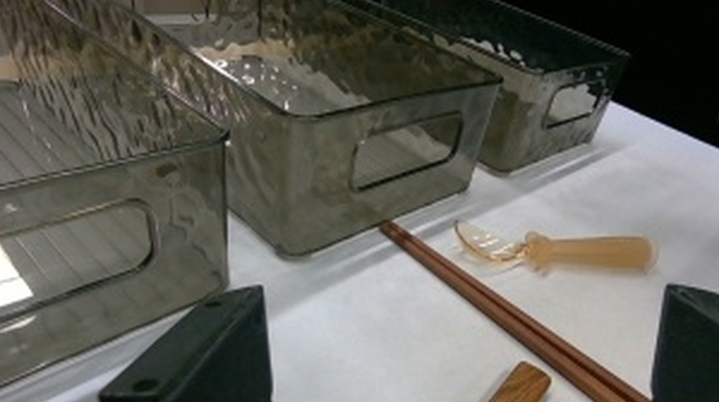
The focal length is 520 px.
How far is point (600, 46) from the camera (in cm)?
42.7
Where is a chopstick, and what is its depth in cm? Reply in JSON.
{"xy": [621, 400], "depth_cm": 22.7}
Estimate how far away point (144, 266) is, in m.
0.192
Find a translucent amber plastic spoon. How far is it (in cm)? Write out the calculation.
Position in the image: (624, 252)
Edges: (464, 242), (655, 258)
Size in the image = sqrt((655 - 464)**2 + (258 - 242)**2) = 192 px
Real size ~ 11.5 cm
Depth = focal length * real size / size in the image = 520 * 11.5 / 192 = 31.1 cm
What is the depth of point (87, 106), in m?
0.274
